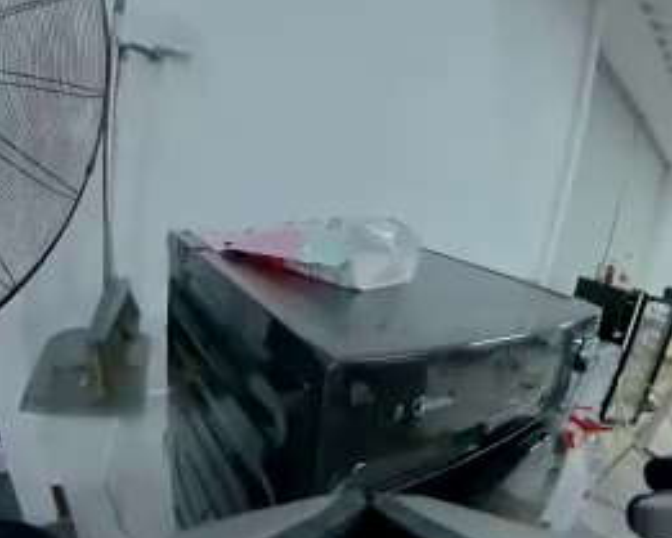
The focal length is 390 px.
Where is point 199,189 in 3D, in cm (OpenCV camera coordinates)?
(-32.4, -19.1, 90.3)

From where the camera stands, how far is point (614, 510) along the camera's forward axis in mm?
1507

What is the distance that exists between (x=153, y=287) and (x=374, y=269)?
653 mm

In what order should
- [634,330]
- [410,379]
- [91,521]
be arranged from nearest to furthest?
[410,379] < [91,521] < [634,330]

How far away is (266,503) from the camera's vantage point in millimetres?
337

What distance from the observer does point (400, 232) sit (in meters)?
0.499

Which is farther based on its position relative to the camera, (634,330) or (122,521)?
(634,330)

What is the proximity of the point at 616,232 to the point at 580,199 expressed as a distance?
3.855ft

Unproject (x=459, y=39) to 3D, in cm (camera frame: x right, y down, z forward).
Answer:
(42.7, -82.7, 125.3)

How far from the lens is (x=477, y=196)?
1.536m

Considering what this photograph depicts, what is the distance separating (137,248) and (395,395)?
76.5cm

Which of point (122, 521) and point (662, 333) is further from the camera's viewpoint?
point (662, 333)

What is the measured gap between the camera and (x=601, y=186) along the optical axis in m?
2.665

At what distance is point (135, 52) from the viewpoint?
74.1cm

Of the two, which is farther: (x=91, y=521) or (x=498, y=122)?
(x=498, y=122)

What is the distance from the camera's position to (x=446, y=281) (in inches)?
22.46

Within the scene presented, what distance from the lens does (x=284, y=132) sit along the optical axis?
990 millimetres

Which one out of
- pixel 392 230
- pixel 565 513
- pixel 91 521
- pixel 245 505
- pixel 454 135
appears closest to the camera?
pixel 245 505

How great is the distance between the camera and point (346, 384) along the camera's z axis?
263mm

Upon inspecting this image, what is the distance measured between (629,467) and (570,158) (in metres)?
1.977

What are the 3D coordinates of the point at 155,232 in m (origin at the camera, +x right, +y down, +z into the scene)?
(-0.417, -0.087, 0.867)

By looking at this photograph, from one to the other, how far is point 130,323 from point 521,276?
185.5 centimetres

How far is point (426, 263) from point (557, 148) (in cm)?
166.7
